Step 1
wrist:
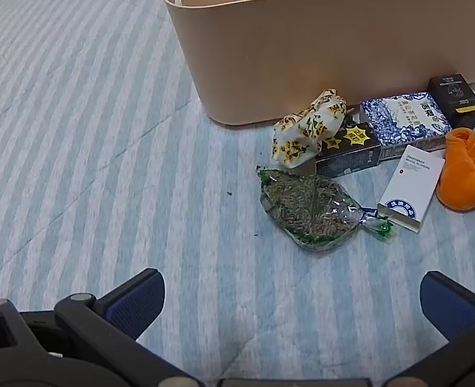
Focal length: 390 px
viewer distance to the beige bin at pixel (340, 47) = 9.6 in
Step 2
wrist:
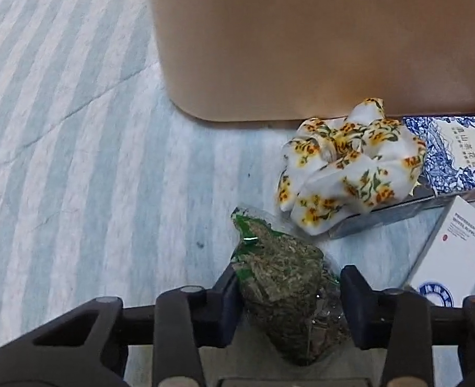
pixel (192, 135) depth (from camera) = 7.6 in
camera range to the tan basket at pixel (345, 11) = 5.0 in
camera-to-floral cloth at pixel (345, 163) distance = 5.2 in
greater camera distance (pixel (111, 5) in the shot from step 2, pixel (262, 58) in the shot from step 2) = pixel (111, 5) in the shot from step 2
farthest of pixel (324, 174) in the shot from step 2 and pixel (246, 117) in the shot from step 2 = pixel (246, 117) in the shot from step 2
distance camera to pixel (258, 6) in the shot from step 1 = 8.4 in
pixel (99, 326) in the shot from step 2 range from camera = 3.3 in
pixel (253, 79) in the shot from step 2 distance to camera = 6.4 in
